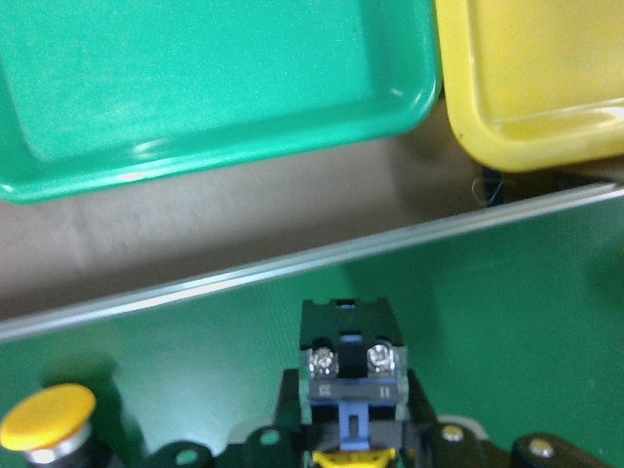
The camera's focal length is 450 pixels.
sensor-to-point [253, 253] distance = 11 inches.
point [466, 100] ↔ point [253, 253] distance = 6 inches.
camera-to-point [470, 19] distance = 9 inches.
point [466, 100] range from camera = 9 inches.
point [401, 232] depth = 9 inches.
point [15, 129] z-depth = 10 inches.
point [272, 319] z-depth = 8 inches.
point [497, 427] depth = 9 inches.
